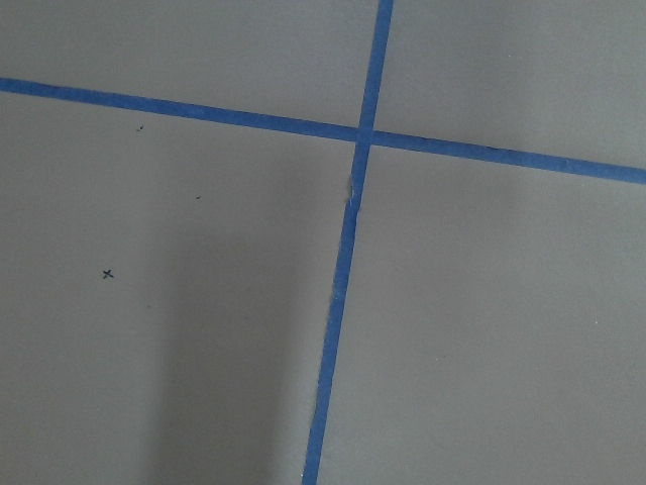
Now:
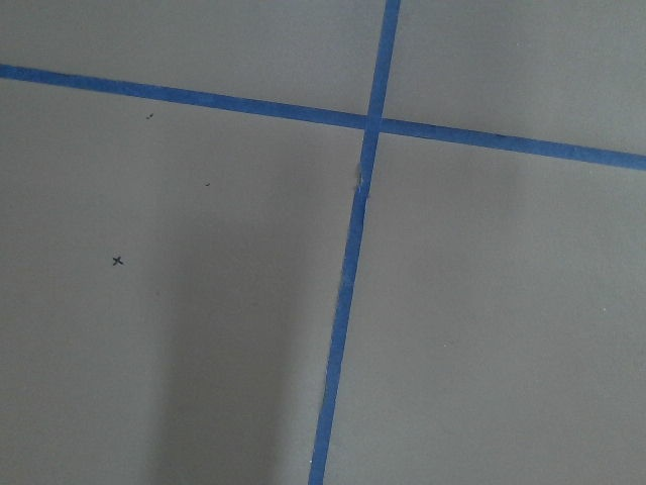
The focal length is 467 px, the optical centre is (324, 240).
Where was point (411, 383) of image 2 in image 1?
[403, 396]
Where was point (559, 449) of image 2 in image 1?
[551, 462]
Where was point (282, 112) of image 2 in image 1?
[273, 125]
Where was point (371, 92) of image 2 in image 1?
[363, 104]
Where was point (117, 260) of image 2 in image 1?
[107, 273]
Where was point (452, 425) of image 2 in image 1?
[444, 439]
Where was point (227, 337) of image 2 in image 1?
[218, 351]
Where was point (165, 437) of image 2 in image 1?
[155, 450]
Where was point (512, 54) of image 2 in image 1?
[504, 66]
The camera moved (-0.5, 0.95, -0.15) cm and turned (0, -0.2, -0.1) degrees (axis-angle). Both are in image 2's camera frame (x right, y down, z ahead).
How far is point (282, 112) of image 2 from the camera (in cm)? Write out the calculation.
Same point in image 1: (273, 125)
Lens distortion: small
With the camera's turn undone = (273, 125) rotated by (0, 0.2, 0.1) degrees = (275, 125)
Disparity in y = 125 − 112 = 13 px
Pixels from centre = 125 − 240 = -115 px
Depth = (focal length × move down − pixels from centre × move ahead) ÷ disparity = (467 × 0.95 − (-115) × (-0.15)) ÷ 13 = (443.65 − 17.25) ÷ 13 = 426.4 ÷ 13 = 32.8 cm
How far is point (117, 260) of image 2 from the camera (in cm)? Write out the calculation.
Same point in image 1: (107, 273)
Lens distortion: small
With the camera's turn undone = (107, 273) rotated by (0, 0.2, 0.1) degrees = (109, 273)
Disparity in y = 273 − 260 = 13 px
Pixels from centre = 273 − 240 = 33 px
Depth = (focal length × move down − pixels from centre × move ahead) ÷ disparity = (467 × 0.95 − 33 × (-0.15)) ÷ 13 = (443.65 − (-4.95)) ÷ 13 = 448.6 ÷ 13 = 34.5 cm
